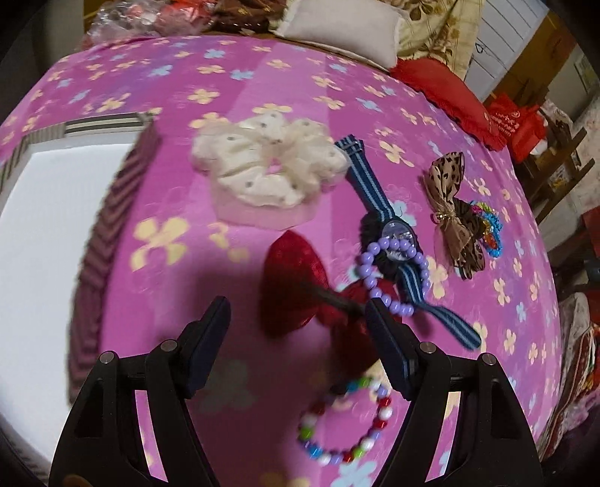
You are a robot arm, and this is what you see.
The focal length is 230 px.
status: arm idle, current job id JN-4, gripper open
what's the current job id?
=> JN-4
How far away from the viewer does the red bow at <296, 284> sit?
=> Roughly 13.7 centimetres.
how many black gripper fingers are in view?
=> two
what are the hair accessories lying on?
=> They're on a pink-purple bedspread with a flower print.
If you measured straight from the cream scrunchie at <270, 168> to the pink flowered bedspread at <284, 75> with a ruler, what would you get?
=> Just about 23.7 centimetres.
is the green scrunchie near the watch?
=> yes, but it's cream, not green
